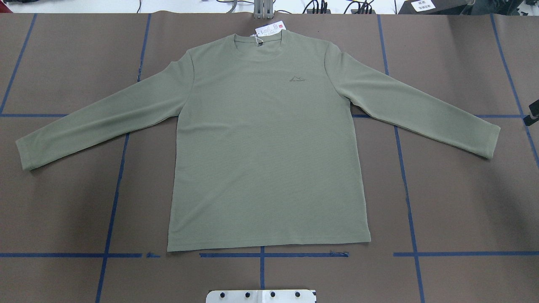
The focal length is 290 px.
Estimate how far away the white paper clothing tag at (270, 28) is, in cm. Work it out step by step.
Edge pixels: (256, 33), (284, 24)
Real size ≈ 10.4 cm
Apparent size = sqrt((284 - 256)^2 + (33 - 24)^2) = 29 px
Distance from the camera = focal length * real size / apparent size = 290 * 10.4 / 29 = 104.0 cm
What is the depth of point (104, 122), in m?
0.87
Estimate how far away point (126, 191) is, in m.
0.81
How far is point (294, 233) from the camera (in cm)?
77.0
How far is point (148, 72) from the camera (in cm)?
94.3
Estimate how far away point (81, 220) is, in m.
0.79
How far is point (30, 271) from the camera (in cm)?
73.4
